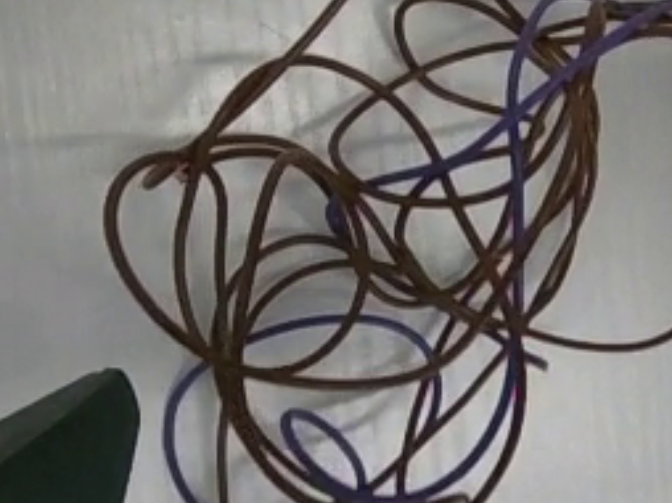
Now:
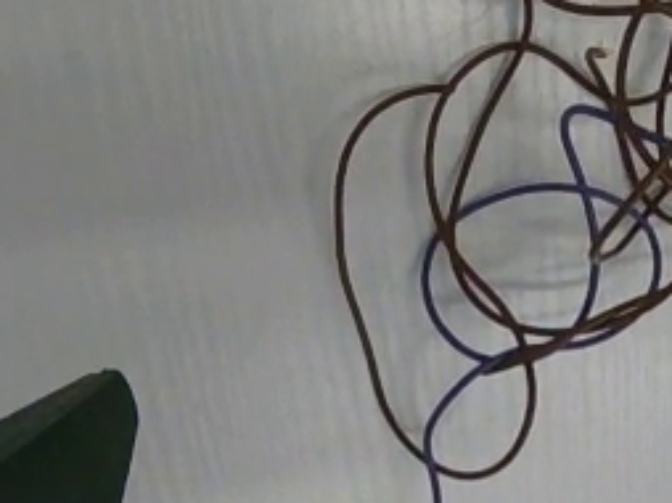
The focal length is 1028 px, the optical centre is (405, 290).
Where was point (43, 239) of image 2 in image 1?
out of view
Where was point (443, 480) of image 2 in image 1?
out of view
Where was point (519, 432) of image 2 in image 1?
out of view
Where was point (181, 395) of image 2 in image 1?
out of view
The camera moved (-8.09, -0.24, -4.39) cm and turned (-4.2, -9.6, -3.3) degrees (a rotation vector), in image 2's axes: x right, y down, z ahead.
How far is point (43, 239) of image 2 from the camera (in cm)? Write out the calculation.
In image 1: out of view, so can't triangulate
Depth by eye ≈ 22.6 cm
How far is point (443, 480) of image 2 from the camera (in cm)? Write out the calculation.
In image 1: out of view, so can't triangulate
Depth by eye ≈ 25.4 cm
